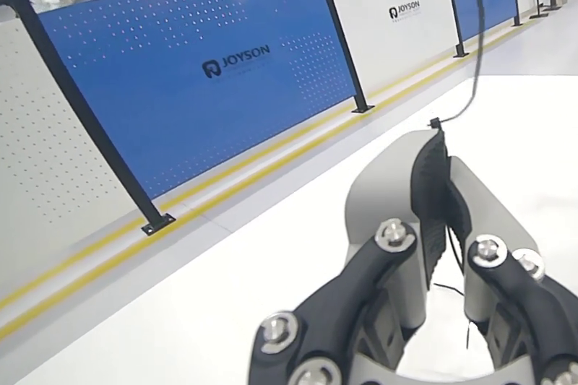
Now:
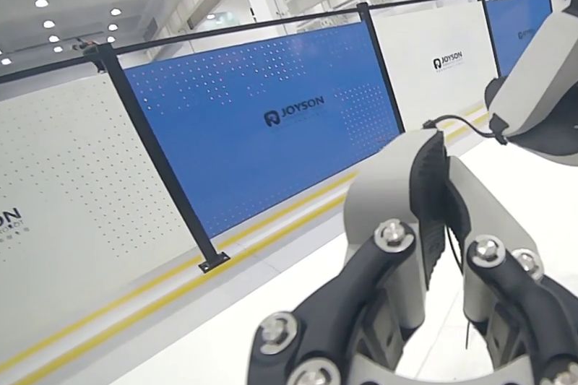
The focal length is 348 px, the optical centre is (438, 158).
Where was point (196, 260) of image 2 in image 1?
[138, 222]
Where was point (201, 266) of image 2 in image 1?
[145, 228]
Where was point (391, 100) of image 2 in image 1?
[344, 51]
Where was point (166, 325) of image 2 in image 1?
[111, 291]
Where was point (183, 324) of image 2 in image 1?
[130, 289]
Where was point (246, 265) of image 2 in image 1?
[193, 226]
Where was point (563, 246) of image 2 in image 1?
[521, 200]
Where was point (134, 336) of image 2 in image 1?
[77, 304]
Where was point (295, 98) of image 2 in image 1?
[238, 47]
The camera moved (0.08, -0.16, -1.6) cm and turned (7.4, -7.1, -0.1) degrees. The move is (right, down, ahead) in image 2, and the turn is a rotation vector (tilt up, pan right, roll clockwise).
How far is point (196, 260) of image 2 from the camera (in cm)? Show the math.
In image 1: (138, 222)
Lens distortion: too large to triangulate
Estimated depth ≈ 177.9 cm
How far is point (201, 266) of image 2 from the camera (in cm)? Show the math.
In image 1: (145, 228)
Lens distortion: too large to triangulate
Estimated depth ≈ 175.7 cm
